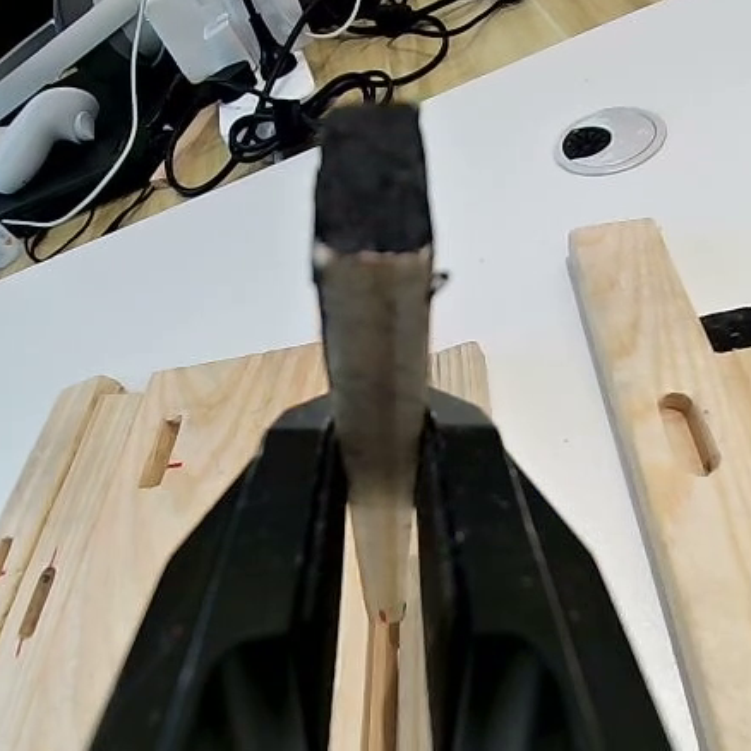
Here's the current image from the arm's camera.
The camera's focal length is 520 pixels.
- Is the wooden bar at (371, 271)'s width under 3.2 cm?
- Yes
